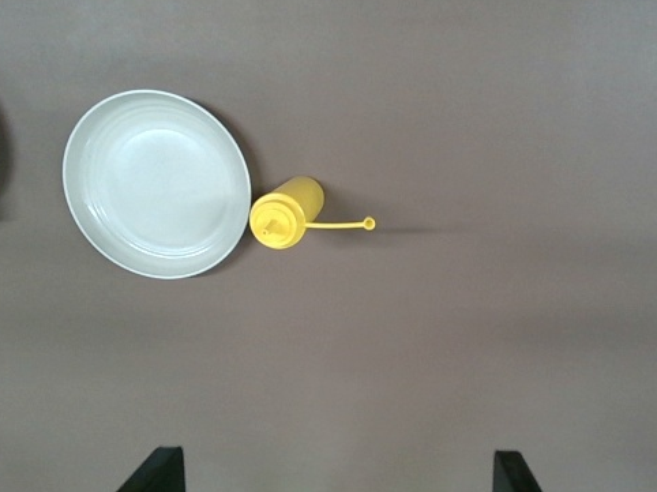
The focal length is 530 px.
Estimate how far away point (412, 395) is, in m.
0.641
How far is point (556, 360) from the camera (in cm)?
62.2
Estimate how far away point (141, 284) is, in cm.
60.5
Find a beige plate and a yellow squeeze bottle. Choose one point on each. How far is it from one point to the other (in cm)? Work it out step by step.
Beige plate: at (157, 184), depth: about 56.5 cm
Yellow squeeze bottle: at (286, 213), depth: about 42.7 cm
Offset across the image: about 17.0 cm
Depth offset = 56.5 - 42.7 = 13.8 cm
Straight-line distance = sqrt(offset across the image^2 + depth offset^2) = sqrt(17.0^2 + 13.8^2) = 21.9 cm
